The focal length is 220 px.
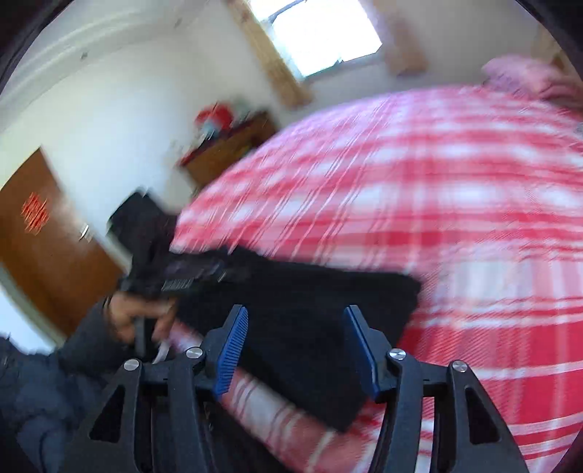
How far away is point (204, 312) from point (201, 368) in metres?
0.279

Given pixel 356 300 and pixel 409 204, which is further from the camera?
pixel 409 204

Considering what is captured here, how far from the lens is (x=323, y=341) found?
18.5cm

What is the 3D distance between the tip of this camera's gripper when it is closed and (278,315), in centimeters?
11.9

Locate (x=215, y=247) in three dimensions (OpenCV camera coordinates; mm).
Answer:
(-164, -4, 458)

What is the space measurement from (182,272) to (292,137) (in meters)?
0.981

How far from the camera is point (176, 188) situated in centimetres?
216.6

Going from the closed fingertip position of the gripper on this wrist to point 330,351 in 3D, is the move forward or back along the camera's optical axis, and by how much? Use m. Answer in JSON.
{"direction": "forward", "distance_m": 0.044}

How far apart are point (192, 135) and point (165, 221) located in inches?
100.47

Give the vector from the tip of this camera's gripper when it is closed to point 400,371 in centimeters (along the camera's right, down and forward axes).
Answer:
(3.5, 0.4, -6.9)

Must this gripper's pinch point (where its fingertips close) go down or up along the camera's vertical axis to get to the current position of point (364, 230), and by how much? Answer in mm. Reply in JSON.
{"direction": "up", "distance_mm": 62}

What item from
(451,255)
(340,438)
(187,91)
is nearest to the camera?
(340,438)

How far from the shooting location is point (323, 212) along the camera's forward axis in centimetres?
37.6

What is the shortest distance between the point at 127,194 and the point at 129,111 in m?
0.977

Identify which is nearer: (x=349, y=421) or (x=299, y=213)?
(x=349, y=421)

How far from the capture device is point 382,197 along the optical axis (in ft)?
1.085

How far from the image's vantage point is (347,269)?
0.250 m

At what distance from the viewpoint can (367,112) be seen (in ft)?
2.793

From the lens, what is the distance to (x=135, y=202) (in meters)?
1.798

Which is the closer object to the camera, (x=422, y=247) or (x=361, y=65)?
(x=422, y=247)

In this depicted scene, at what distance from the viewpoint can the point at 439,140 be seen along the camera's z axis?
0.389 metres

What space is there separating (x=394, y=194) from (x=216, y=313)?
328mm

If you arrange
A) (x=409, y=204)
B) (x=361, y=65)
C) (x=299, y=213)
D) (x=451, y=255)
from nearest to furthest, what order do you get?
(x=451, y=255) → (x=409, y=204) → (x=299, y=213) → (x=361, y=65)

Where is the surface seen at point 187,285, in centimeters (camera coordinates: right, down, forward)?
(-11.6, 4.0, 22.6)

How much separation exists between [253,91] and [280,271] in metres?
2.794

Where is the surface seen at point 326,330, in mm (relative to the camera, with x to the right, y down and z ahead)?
(30, 72, 191)

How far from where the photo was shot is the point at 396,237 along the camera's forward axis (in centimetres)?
25.0
